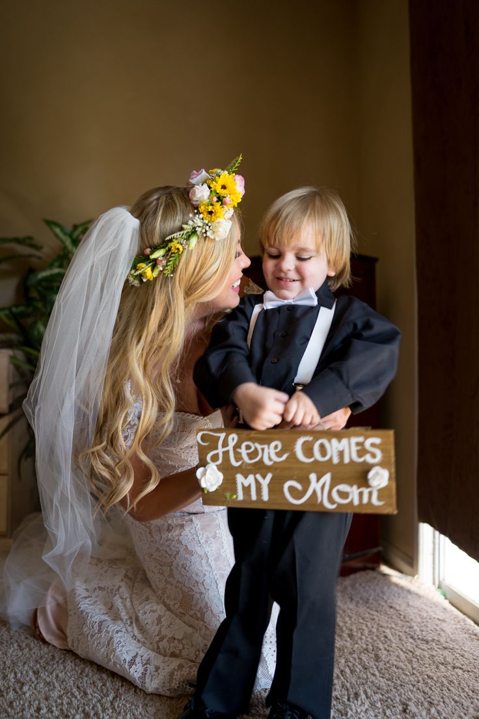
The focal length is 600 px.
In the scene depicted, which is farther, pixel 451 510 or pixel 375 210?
pixel 375 210

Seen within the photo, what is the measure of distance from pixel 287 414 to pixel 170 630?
0.87 m

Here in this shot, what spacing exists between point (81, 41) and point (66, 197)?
84cm

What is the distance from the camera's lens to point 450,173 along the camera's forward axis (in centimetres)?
193

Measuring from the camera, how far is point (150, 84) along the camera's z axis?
3.27m

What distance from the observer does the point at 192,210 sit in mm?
1640

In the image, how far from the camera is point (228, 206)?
1.60 meters

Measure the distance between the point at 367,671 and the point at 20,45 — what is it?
3.42 m

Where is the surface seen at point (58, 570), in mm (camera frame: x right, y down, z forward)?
(-537, 626, 1785)

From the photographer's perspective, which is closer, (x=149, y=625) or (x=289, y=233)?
(x=289, y=233)

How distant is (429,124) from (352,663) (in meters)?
1.75

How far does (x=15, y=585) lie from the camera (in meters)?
2.03

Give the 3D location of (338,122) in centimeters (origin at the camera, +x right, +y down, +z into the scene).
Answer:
(53, -126, 321)

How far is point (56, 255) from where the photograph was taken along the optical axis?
11.0 ft

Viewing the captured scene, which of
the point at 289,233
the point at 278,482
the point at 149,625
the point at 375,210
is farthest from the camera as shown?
the point at 375,210

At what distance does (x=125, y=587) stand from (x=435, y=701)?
37.0 inches

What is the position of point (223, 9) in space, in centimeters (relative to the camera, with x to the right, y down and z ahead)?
(-9, -189, 324)

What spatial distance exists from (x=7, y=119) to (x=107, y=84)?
0.59m

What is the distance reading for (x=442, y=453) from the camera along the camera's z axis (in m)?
2.06

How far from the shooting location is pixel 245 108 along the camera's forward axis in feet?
10.6

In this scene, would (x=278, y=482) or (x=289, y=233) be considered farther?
(x=289, y=233)

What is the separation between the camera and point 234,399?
49.9 inches

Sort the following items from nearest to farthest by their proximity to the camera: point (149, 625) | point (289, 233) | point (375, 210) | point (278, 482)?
point (278, 482) → point (289, 233) → point (149, 625) → point (375, 210)
